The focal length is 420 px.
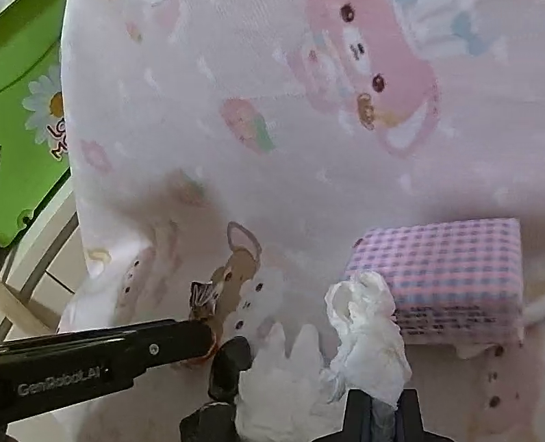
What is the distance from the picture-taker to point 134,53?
198 mm

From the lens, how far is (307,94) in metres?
0.17

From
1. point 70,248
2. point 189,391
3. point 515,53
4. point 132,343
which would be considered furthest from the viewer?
point 70,248

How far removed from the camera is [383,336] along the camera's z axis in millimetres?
121

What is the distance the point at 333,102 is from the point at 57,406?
0.15m

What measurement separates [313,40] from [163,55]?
82 millimetres

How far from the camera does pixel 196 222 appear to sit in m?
0.28

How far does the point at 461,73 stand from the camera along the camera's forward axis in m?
0.13

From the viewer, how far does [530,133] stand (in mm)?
126

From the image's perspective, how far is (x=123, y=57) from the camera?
0.662 ft

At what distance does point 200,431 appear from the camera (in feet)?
0.58

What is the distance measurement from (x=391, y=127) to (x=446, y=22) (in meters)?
0.05

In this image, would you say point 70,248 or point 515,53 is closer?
point 515,53

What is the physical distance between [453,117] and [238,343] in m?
0.15

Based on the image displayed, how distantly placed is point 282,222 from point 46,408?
0.522 feet

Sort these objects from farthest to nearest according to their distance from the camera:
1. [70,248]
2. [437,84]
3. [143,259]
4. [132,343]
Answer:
[70,248] → [143,259] → [132,343] → [437,84]

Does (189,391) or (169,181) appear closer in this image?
(189,391)

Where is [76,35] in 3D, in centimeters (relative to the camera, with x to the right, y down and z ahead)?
(-11.3, -10.4, 19.8)

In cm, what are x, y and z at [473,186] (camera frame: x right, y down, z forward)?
(8.0, -1.6, 15.7)

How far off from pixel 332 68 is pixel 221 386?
0.16m

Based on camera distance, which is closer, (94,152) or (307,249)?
(307,249)

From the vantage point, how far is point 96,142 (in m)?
0.25

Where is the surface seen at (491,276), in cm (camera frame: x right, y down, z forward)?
(7.5, 1.8, 13.0)
